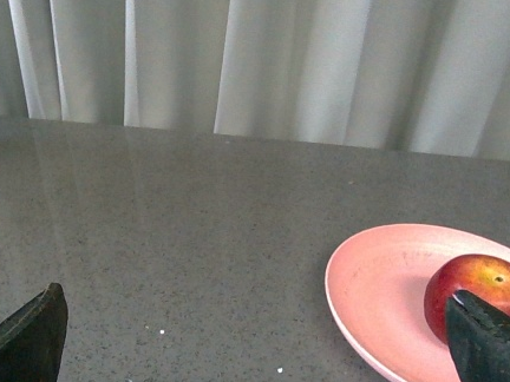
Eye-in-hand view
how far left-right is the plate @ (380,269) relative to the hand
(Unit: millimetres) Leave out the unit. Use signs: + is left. -166
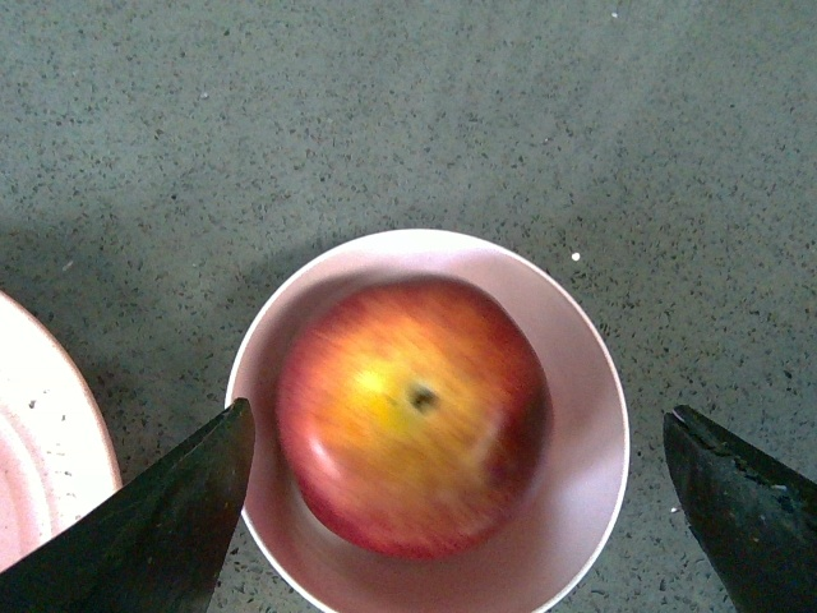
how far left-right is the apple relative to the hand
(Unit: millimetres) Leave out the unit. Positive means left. +8
